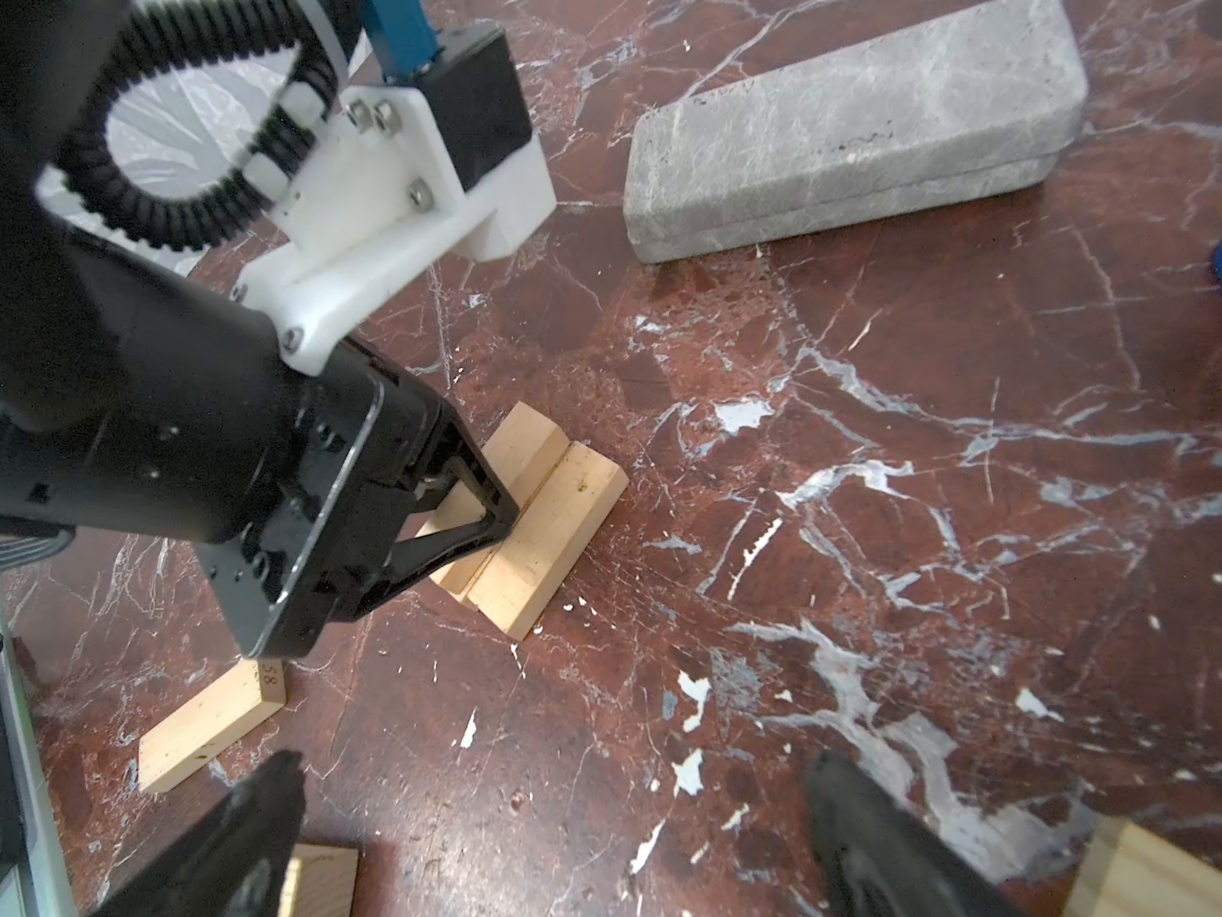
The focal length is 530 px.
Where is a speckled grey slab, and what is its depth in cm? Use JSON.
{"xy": [937, 115], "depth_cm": 19.1}
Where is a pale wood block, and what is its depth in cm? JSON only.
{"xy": [1145, 893], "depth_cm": 11.3}
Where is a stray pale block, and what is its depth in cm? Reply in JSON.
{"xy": [524, 448], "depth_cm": 21.4}
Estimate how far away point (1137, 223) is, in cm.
18.1
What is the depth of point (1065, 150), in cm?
20.2
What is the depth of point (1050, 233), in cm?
19.2
